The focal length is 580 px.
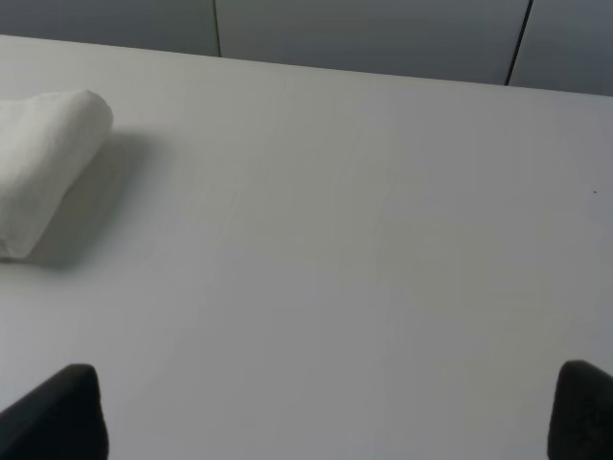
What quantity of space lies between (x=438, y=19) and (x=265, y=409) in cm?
53.7

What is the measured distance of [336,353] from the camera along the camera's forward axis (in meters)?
0.419

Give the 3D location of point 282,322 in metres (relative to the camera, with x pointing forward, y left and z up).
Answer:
(0.434, 0.020, -0.067)

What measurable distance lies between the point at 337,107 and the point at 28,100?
0.961ft

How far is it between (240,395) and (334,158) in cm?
25.1

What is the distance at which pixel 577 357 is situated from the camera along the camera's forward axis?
16.60 inches

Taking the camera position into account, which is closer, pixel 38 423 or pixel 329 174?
pixel 38 423

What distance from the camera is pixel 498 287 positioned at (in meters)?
0.461

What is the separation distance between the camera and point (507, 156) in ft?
1.850

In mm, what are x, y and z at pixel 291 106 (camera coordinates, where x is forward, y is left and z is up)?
(608, 17, 130)

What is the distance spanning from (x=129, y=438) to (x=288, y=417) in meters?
0.102

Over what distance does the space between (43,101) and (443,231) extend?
0.366 meters

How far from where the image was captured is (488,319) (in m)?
0.441

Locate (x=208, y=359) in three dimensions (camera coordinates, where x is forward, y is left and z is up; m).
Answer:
(0.412, 0.070, -0.090)

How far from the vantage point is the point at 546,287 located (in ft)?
1.519

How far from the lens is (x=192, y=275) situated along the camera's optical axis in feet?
1.503

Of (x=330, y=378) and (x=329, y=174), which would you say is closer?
(x=330, y=378)

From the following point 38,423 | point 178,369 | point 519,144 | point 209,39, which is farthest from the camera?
point 209,39

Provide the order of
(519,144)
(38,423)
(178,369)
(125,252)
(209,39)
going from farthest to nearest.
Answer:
(209,39) > (519,144) > (125,252) > (178,369) > (38,423)

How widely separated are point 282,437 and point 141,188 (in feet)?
0.848

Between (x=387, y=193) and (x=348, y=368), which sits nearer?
(x=348, y=368)

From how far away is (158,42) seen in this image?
79.1cm

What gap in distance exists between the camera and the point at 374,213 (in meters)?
0.511
